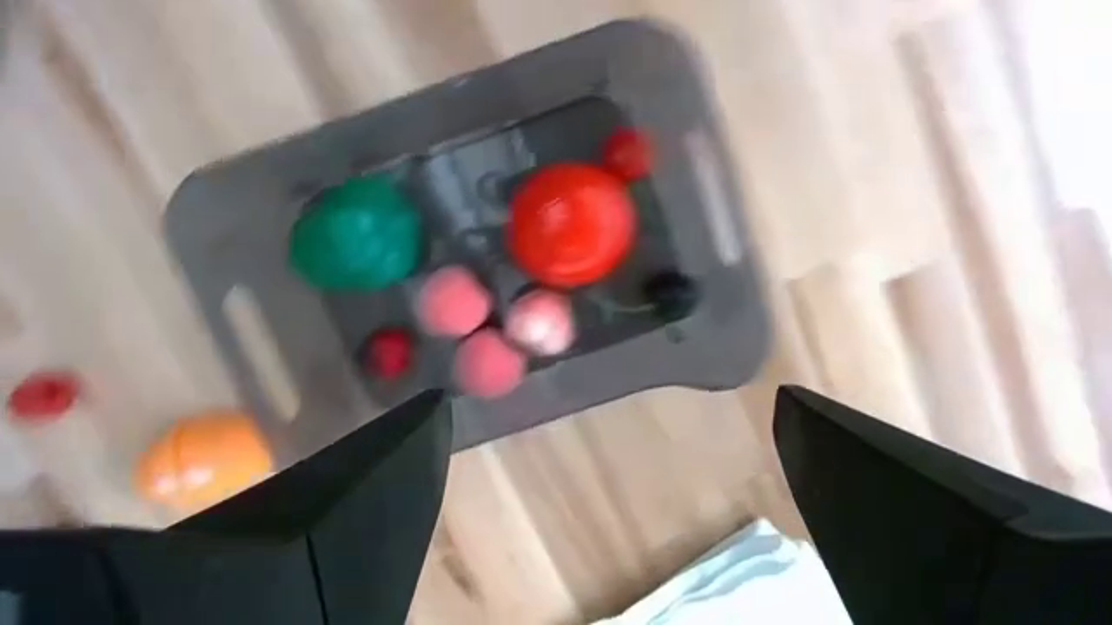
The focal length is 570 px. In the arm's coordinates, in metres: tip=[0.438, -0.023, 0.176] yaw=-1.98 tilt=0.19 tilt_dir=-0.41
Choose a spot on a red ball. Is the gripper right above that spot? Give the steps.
Red ball: pixel (574, 214)
Where the gripper would land: (589, 292)
Error right in the image ≈ -0.009 m
Error up in the image ≈ 0.039 m
Image right, in the arm's axes = (cos(yaw), sin(yaw)) = (cos(-1.98), sin(-1.98)) = (-0.398, -0.917)
Image up, in the arm's axes = (-sin(yaw), cos(yaw)) = (0.917, -0.398)
Move = error right × image right + error up × image up = -0.009 × (-0.398, -0.917) + 0.039 × (0.917, -0.398) = (0.039, -0.007) m
New position = tip + move = (0.438, -0.023) + (0.039, -0.007) = (0.477, -0.030) m
Distance to move = √(0.039² + (-0.007)²) = 0.040 m
Lined up (within 0.02 m)? 0.040 ≥ 0.02, so no
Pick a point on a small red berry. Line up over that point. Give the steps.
Small red berry: pixel (44, 396)
Where the gripper would land: (589, 292)
Error right in the image ≈ -0.265 m
Error up in the image ≈ -0.050 m
Image right, in the arm's axes = (cos(yaw), sin(yaw)) = (cos(-1.98), sin(-1.98)) = (-0.398, -0.917)
Image up, in the arm's axes = (-sin(yaw), cos(yaw)) = (0.917, -0.398)
Move = error right × image right + error up × image up = -0.265 × (-0.398, -0.917) + (-0.050) × (0.917, -0.398) = (0.060, 0.263) m
New position = tip + move = (0.438, -0.023) + (0.060, 0.263) = (0.498, 0.240) m
Distance to move = √(0.060² + 0.263²) = 0.270 m
Already lined up (within 0.02 m)? 0.270 ≥ 0.02, so no
